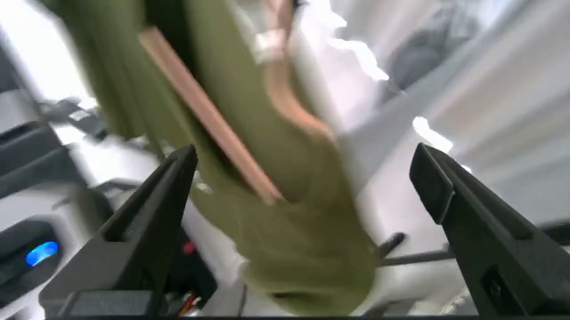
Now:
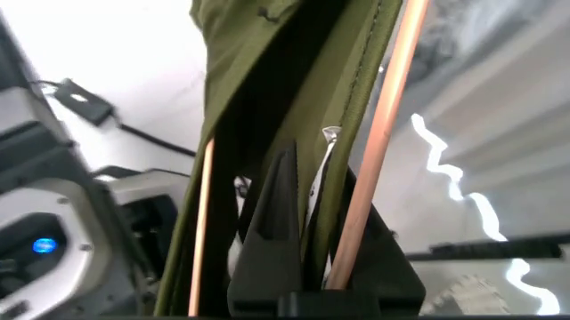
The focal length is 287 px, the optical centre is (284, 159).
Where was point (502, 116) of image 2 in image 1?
[507, 110]
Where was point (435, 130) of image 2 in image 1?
[439, 128]
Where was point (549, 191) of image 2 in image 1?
[563, 183]
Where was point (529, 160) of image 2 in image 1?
[539, 152]
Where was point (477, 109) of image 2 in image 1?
[481, 104]
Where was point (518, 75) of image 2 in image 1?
[520, 66]
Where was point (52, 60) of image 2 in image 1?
[53, 78]
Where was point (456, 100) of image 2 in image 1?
[458, 96]
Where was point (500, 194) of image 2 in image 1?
[511, 189]
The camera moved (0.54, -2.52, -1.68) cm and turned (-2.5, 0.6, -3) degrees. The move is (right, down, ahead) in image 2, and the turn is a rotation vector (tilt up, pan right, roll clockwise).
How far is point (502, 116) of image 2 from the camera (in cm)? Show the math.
In image 1: (507, 110)
Lens distortion: small
Corrected for the turn = (507, 110) rotated by (2.5, -0.6, 3) degrees = (506, 109)
Disparity in y = 109 - 116 = -7 px, too small to triangulate
Depth by eye ~ 107.8 cm
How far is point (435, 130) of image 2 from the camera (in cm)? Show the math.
In image 1: (439, 128)
Lens distortion: small
Corrected for the turn = (439, 128) rotated by (2.5, -0.6, 3) degrees = (438, 124)
Disparity in y = 124 - 130 = -6 px, too small to triangulate
Depth by eye ~ 139.2 cm
